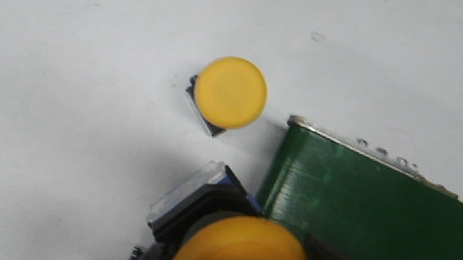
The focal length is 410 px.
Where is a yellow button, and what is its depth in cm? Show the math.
Pixel: (231, 89)
Opposite edges: (198, 105), (264, 79)
Span in the image = √((264 - 198)² + (105 - 79)²) = 71 px
Real span ≈ 3.8 cm
Depth = focal length · real span / span in the image = 410 · 3.8 / 71 = 21.9 cm
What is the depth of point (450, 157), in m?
0.327
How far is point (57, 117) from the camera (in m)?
0.276
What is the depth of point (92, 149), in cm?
28.1
